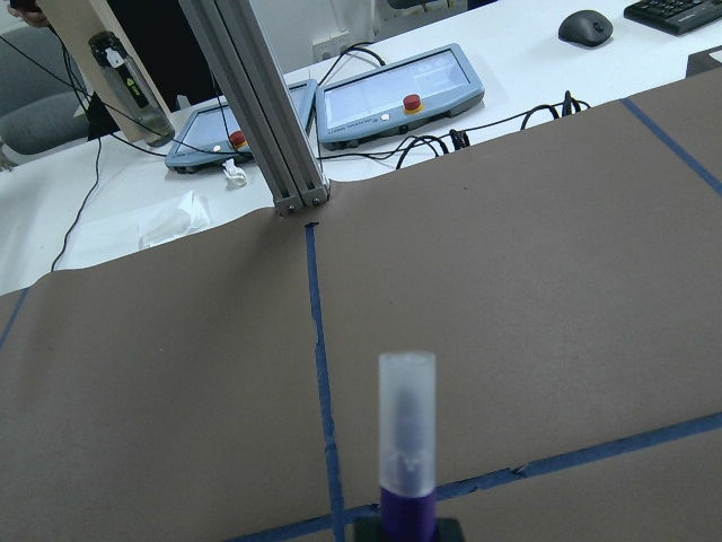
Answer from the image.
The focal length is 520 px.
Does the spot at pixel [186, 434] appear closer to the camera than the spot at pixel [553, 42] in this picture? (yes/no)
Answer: Yes.
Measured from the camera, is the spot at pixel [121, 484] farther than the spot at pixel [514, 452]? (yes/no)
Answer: Yes.
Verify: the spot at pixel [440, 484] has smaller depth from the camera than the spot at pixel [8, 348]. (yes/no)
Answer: Yes.
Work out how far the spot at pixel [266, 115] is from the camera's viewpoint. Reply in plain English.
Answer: The scene depth at the spot at pixel [266, 115] is 56.1 cm.
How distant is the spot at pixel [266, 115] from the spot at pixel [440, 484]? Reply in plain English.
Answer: The Euclidean distance from the spot at pixel [440, 484] to the spot at pixel [266, 115] measures 40.4 cm.
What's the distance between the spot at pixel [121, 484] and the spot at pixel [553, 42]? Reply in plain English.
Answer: The distance from the spot at pixel [121, 484] to the spot at pixel [553, 42] is 90.4 cm.
